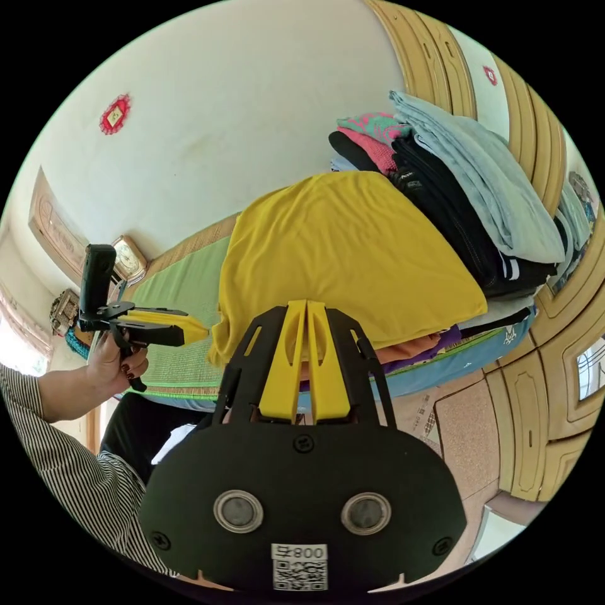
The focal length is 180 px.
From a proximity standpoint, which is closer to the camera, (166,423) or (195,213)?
(166,423)

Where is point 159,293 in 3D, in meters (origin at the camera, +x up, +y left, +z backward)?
(0.092, 0.910, -0.876)

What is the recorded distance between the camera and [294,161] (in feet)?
2.719

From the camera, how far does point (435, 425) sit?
70.8cm

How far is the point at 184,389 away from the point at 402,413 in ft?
3.480

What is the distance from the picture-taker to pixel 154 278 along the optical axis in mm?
1015

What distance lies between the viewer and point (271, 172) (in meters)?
0.879

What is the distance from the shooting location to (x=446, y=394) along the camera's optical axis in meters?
0.764

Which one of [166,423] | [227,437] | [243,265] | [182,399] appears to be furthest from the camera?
[166,423]

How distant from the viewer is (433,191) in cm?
28.2

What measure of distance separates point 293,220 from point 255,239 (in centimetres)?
7.3

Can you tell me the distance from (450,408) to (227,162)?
1944mm

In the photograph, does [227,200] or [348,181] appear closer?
[348,181]

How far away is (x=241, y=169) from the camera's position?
825mm

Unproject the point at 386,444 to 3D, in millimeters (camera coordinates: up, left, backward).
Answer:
(-44, -26, -43)

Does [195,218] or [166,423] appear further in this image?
[195,218]

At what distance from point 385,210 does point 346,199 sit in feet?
0.258

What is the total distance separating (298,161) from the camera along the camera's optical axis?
2.723ft

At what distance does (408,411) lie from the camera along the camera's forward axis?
79.4 centimetres

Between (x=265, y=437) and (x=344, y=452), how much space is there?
0.025m

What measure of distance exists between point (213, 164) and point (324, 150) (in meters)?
0.656

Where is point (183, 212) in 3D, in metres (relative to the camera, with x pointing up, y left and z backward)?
(0.674, 0.859, -0.964)

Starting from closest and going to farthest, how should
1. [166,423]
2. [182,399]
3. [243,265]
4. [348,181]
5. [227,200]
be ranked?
[243,265], [348,181], [182,399], [166,423], [227,200]
